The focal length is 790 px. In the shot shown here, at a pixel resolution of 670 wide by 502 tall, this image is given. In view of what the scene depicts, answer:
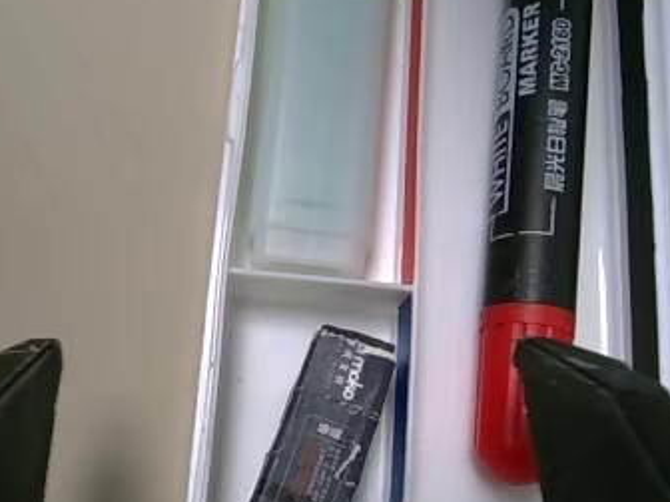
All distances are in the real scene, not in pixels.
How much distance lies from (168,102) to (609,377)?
0.11 meters

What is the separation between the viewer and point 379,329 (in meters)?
0.16

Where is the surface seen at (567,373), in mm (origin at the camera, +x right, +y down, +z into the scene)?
(31, 17, 110)

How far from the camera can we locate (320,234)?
0.16 metres

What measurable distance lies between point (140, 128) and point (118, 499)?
79 millimetres

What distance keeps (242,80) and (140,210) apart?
3.6 centimetres

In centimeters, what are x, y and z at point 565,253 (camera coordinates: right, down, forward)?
(4.4, 0.1, 15.9)

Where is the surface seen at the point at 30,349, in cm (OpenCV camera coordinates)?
(-4.4, 1.4, 10.9)

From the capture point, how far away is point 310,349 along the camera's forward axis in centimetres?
14.9

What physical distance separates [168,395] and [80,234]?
3.9 centimetres

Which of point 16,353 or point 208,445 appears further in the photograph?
point 208,445

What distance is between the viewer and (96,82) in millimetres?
172

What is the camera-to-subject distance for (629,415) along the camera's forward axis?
0.318 feet

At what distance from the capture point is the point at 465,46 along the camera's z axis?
0.19m

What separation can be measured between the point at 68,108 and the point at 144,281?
43 millimetres

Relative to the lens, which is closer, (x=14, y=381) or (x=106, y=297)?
(x=14, y=381)

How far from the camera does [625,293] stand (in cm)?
16.9

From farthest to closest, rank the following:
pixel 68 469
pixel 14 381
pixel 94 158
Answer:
pixel 94 158
pixel 68 469
pixel 14 381

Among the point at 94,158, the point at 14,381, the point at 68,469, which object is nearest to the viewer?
the point at 14,381

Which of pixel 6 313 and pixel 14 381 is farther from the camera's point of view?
pixel 6 313

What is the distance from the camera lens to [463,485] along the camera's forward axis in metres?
0.15

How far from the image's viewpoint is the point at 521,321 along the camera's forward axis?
0.502 feet
